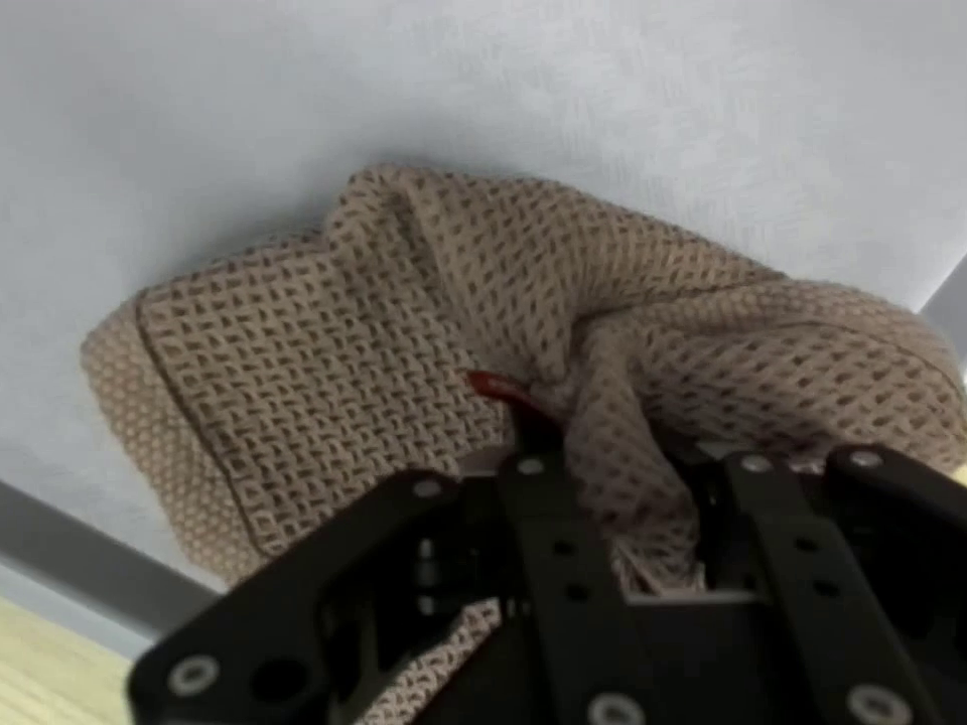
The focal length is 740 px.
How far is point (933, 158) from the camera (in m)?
0.18
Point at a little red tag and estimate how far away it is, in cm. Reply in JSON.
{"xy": [502, 387], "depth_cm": 15.0}
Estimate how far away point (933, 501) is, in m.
0.11
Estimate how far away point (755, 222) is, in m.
0.19
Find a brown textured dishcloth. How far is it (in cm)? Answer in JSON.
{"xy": [346, 383], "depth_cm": 16.9}
